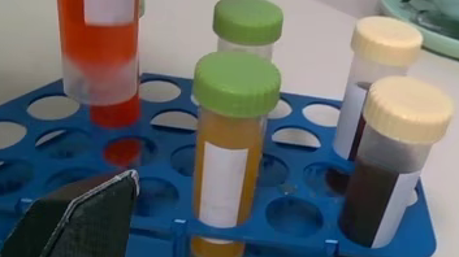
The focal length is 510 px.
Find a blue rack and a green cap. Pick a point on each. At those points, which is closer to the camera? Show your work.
Blue rack: pixel (293, 239), depth ≈ 22.6 cm
Green cap: pixel (236, 83), depth ≈ 18.8 cm
Comparison: 18.8 < 22.6
Answer: green cap
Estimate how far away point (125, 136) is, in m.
0.270
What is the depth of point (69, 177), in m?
0.245
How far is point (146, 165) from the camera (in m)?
0.255
